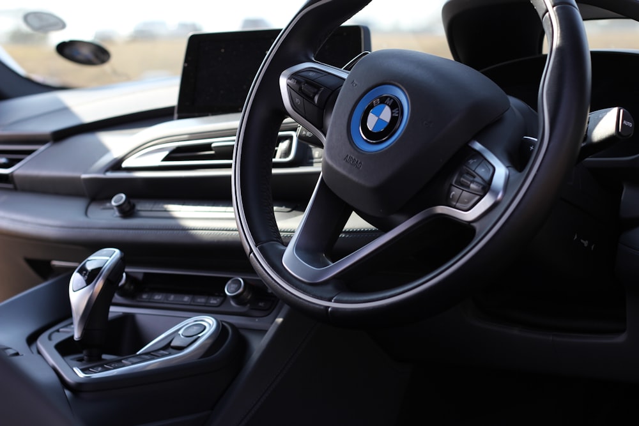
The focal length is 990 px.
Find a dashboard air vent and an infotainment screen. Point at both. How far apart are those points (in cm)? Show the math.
Dashboard air vent: pixel (203, 153), depth ≈ 130.2 cm
Infotainment screen: pixel (240, 64), depth ≈ 141.7 cm
Gap across the image ≈ 14.0 cm
Depth gap = 141.7 - 130.2 = 11.5 cm
Straight-line distance = √(gap across the image² + depth gap²) = √(14.0² + 11.5²) = 18.1 cm
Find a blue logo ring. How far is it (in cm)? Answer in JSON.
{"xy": [379, 118], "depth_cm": 89.9}
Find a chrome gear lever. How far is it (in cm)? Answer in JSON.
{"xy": [94, 298], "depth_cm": 109.0}
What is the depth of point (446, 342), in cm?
111.7
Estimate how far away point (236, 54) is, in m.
1.418
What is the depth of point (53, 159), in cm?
145.4
